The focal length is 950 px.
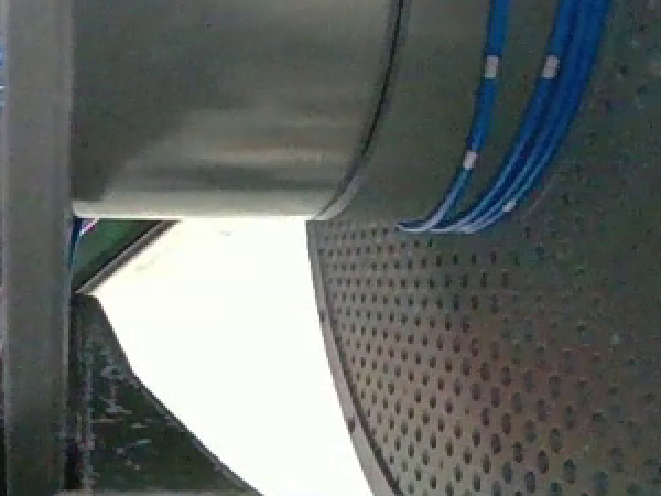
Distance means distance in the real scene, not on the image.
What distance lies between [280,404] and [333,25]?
0.846 ft

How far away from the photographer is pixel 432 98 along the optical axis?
129mm

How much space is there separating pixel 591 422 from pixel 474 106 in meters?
0.042

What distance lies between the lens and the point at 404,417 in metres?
0.174

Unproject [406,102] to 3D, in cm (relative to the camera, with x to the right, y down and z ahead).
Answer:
(0.9, -1.9, 12.9)

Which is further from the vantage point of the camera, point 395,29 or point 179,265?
point 179,265

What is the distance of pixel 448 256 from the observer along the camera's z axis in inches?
6.35

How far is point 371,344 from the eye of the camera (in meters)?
0.185

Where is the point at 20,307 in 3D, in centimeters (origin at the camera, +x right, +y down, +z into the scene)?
(-2.2, 0.4, 6.6)

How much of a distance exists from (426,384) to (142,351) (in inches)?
8.72

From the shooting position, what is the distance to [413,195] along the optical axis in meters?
0.141

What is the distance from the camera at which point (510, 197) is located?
14.3 cm

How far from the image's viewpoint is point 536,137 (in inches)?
5.29

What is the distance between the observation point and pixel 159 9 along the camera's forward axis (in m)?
0.108

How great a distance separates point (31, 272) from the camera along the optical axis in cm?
6.5

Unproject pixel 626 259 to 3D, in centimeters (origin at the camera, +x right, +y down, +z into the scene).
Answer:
(3.4, 0.1, 12.6)

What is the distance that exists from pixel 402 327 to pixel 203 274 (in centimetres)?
19.1

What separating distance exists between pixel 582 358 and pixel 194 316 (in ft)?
0.795

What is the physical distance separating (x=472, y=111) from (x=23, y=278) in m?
0.080
